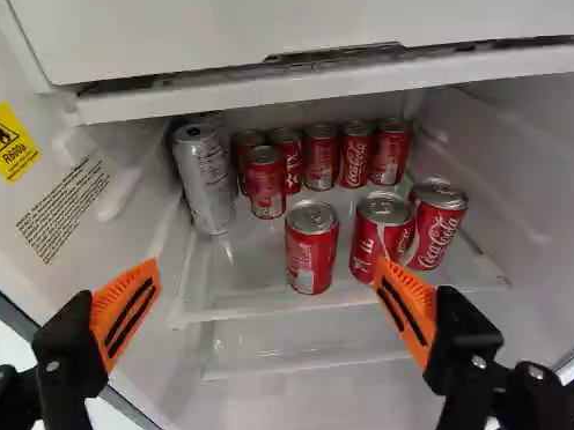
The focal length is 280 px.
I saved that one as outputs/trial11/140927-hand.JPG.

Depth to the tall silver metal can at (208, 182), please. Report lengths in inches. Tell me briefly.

I'd estimate 14.3 in.

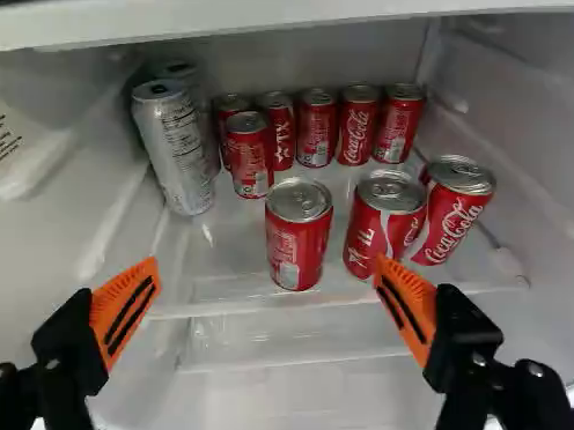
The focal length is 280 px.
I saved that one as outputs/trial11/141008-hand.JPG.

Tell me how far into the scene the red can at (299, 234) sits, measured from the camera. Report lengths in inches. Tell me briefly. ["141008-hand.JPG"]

I'd estimate 8.5 in.

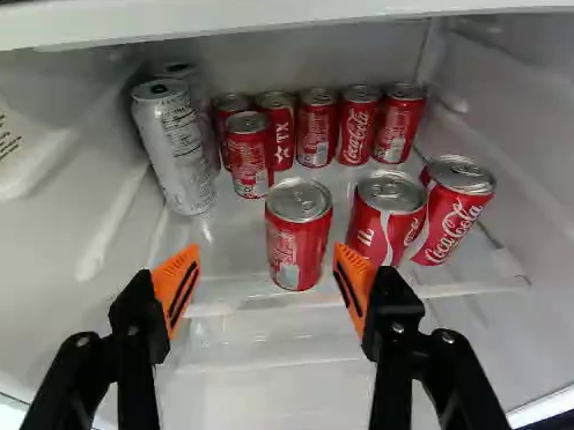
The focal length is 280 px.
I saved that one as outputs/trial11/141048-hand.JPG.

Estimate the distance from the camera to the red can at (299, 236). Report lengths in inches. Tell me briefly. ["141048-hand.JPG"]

8.6 in from the camera.

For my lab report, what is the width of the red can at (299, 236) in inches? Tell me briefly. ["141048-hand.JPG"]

My estimate is 2.0 in.

